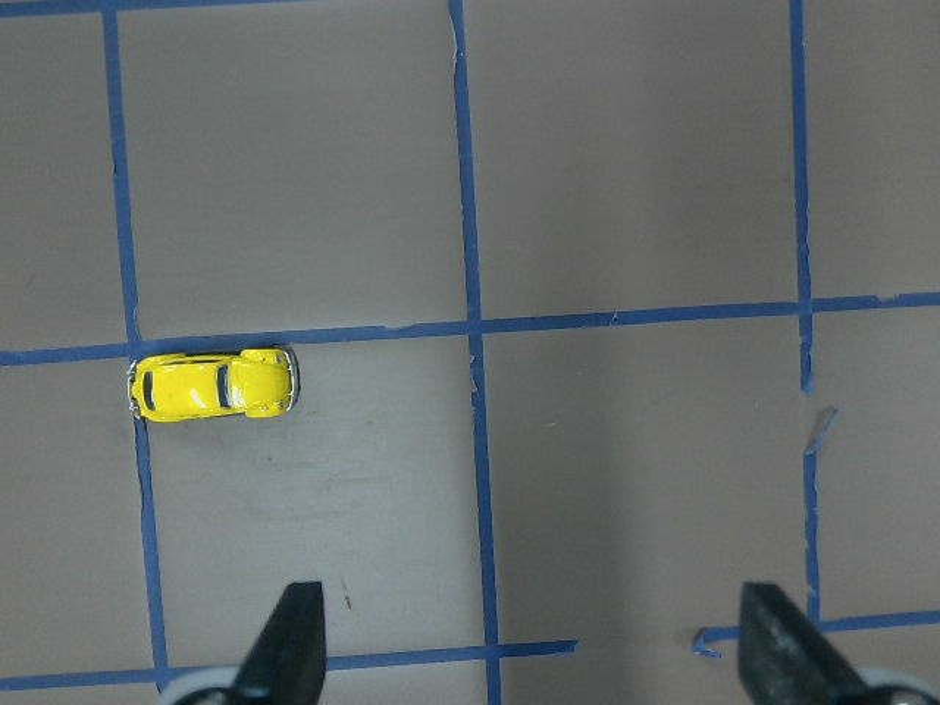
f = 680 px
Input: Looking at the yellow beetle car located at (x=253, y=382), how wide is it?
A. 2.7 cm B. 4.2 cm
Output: B. 4.2 cm
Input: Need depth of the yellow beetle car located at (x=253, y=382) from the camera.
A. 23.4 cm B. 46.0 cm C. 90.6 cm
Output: B. 46.0 cm
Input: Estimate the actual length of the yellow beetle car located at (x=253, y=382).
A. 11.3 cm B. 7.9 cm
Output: A. 11.3 cm
